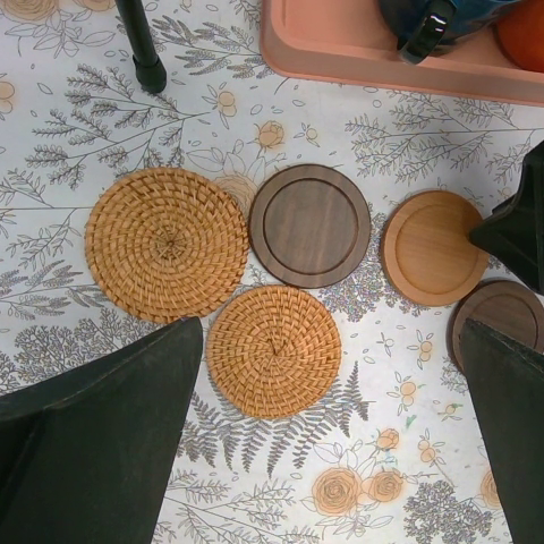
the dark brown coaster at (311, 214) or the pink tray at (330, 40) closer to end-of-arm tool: The dark brown coaster.
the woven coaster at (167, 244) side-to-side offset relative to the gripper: Left by 11.5 cm.
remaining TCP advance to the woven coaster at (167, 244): 12.9 cm.
